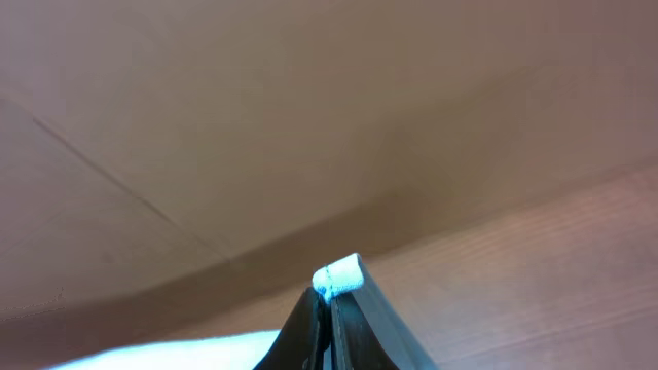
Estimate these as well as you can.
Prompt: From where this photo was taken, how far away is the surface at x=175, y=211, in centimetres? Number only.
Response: 37.6

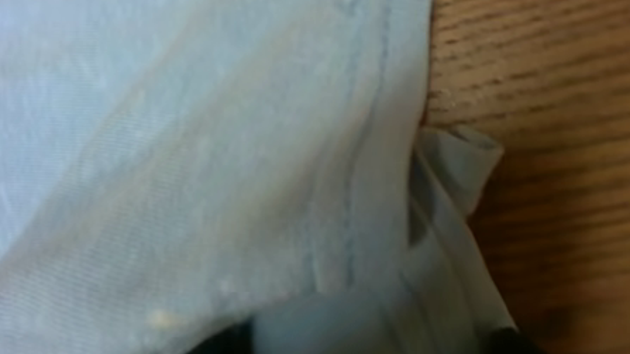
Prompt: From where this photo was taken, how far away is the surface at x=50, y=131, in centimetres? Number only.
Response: 12.9

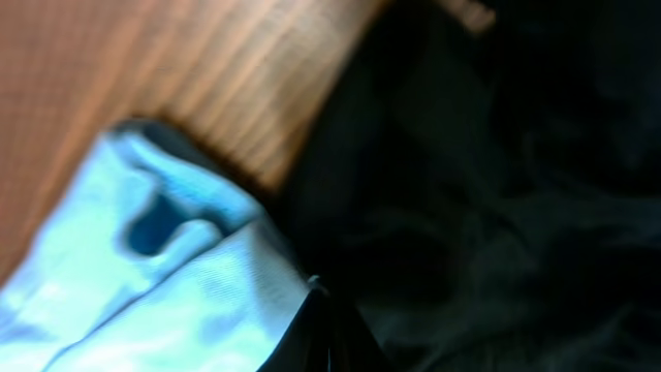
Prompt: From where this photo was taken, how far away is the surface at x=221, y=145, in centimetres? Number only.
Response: 12.7

